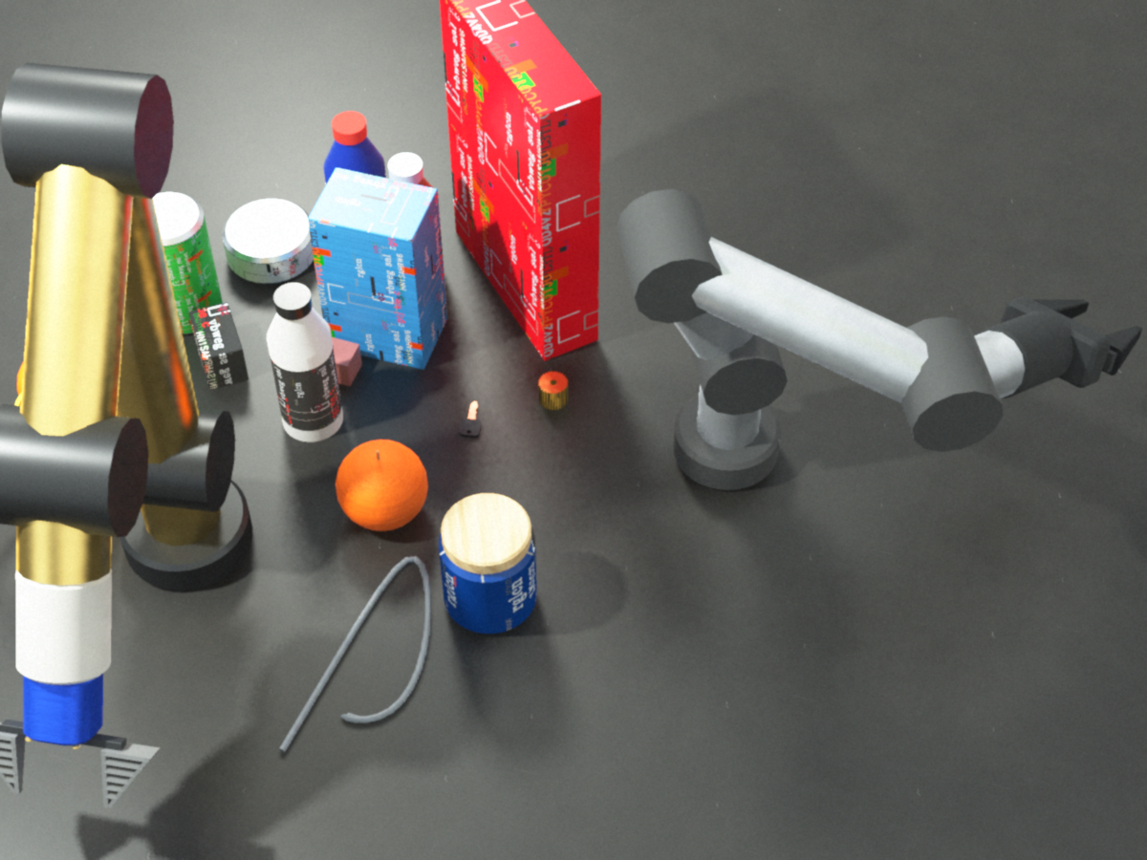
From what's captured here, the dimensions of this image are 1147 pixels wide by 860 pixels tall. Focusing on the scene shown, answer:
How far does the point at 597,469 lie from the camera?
162.8cm

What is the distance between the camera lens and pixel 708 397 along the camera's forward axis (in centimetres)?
151.9

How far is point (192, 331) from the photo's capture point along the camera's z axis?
67.78 inches

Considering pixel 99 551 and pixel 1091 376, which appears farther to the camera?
pixel 1091 376

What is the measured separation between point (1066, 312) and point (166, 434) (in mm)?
741

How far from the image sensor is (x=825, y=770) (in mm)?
1444

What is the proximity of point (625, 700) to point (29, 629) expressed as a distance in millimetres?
466

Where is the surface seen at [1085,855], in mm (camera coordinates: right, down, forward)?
(379, 315, 1399)

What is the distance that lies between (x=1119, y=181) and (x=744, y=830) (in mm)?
811

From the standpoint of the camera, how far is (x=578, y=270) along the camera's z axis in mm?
1639

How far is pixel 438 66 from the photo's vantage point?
196.4cm

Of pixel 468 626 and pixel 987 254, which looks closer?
pixel 468 626

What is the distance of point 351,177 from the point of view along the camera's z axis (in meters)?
1.621

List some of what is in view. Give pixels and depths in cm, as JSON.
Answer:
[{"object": "box", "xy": [380, 266], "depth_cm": 160.9}, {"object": "cube", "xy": [346, 360], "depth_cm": 167.1}]

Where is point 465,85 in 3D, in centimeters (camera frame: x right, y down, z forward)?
(-9.3, -29.5, 162.0)

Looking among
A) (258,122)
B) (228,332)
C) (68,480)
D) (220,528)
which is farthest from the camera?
(258,122)

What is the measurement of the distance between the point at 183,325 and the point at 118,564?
0.835 ft

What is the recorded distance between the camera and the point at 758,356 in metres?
1.494
